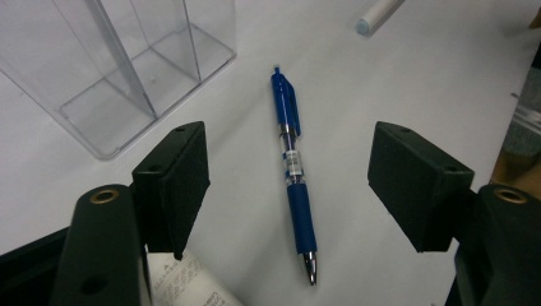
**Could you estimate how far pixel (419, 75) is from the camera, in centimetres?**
22.5

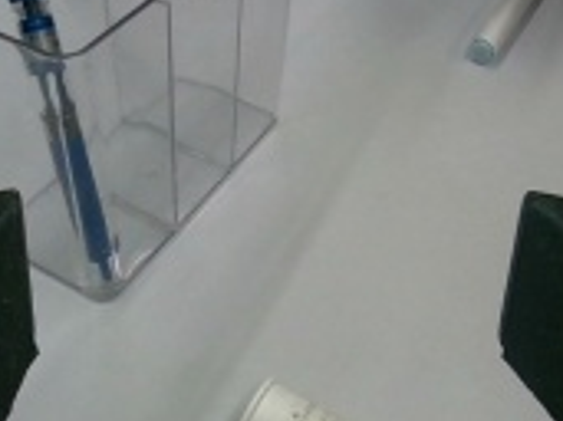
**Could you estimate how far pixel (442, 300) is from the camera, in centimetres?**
26.2

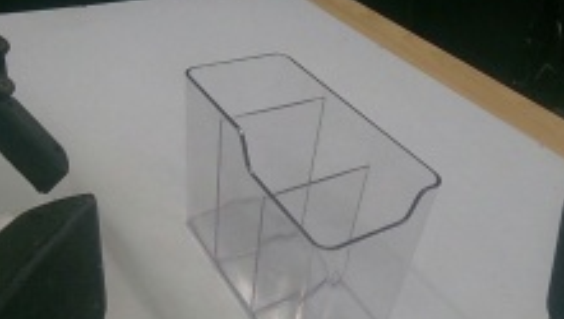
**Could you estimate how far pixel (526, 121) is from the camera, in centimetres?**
52.3

